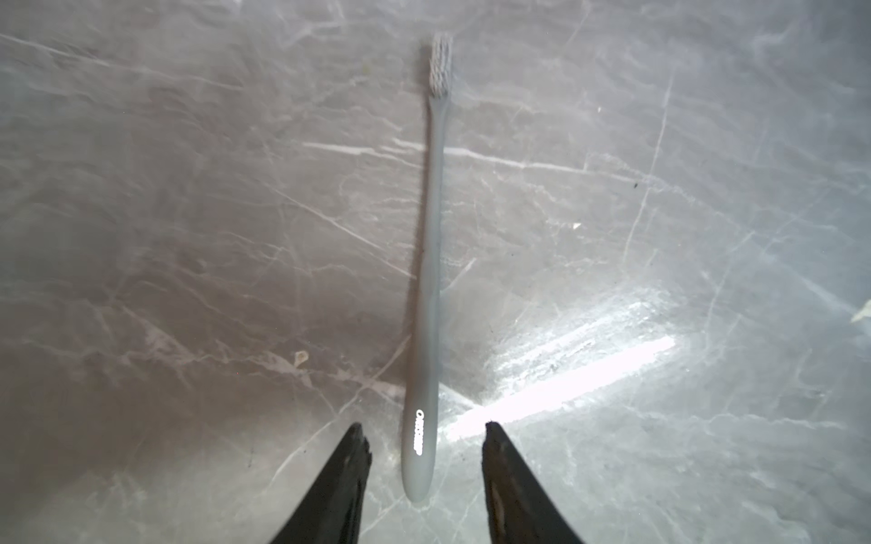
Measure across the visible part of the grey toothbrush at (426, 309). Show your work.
Physical size ≈ 19.7 cm
Edge pixels: (415, 501), (443, 34)
Size in pixels = √((443 − 415)² + (501 − 34)²) = 468 px
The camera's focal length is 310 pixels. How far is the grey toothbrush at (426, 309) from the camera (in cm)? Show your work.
Depth = focal length × physical size ÷ size in pixels = 310 × 19.7 ÷ 468 = 13.0 cm
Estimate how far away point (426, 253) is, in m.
0.136
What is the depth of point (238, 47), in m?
0.136
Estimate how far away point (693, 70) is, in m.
0.127
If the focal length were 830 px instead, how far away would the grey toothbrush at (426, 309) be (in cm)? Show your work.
Depth = focal length × physical size ÷ size in pixels = 830 × 19.7 ÷ 468 = 34.9 cm
